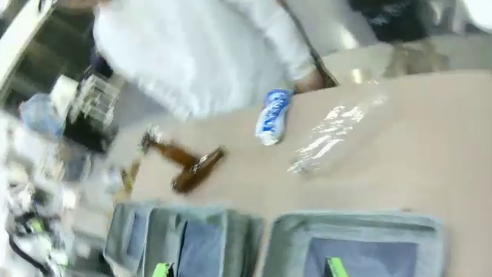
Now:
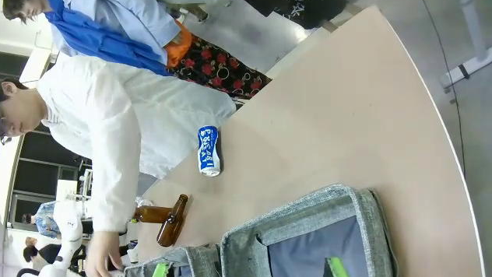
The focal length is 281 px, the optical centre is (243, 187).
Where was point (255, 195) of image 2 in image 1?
[313, 183]
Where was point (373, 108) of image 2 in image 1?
[463, 160]
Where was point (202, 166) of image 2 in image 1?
[265, 128]
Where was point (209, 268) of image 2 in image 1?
[238, 238]
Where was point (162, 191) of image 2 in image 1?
[189, 133]
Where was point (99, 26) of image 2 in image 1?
out of view
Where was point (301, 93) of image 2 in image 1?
[398, 110]
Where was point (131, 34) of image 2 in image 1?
out of view
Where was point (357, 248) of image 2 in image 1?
[407, 275]
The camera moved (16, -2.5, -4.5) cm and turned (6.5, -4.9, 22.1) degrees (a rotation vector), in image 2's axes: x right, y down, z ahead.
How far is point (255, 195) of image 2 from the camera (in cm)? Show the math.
Same point in image 1: (313, 183)
Lens distortion: small
Without the rotation = (313, 183) rotated by (-6.5, 4.9, -22.1) degrees = (338, 183)
Parallax in x = 338 − 255 = 83 px
Pixels from centre = 338 − 243 = 95 px
Depth = (focal length × move right − pixels from centre × move ahead) / parallax = (281 × 16 − 95 × (-4.5)) / 83 = (4496 − (-427.5)) / 83 = 4923.5 / 83 = 59.3 cm
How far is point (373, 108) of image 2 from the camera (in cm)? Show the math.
Same point in image 1: (463, 160)
Lens distortion: too large to triangulate
Estimated depth ≈ 39.2 cm
